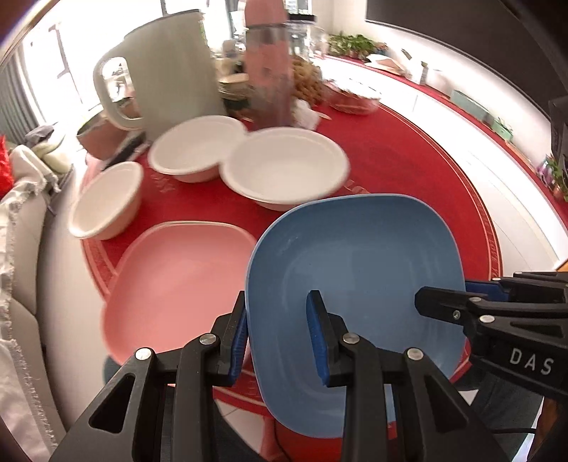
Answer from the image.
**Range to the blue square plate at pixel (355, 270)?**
131 millimeters

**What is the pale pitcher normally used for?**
Holding and pouring liquids

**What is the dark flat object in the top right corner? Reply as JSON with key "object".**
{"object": "black screen"}

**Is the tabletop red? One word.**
Yes

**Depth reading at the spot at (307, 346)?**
116 millimeters

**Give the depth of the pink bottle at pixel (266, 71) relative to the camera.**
224 millimeters

